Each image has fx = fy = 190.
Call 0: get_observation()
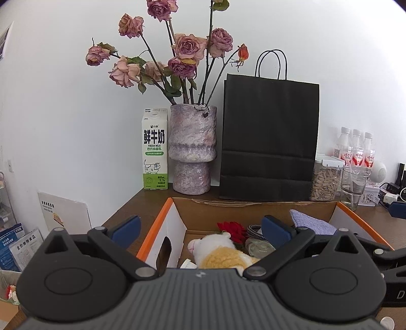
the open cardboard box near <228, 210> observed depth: 326 mm
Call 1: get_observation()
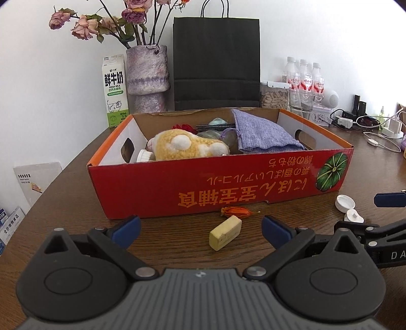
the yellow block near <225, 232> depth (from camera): 160 mm
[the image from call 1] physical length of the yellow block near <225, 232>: 37 mm
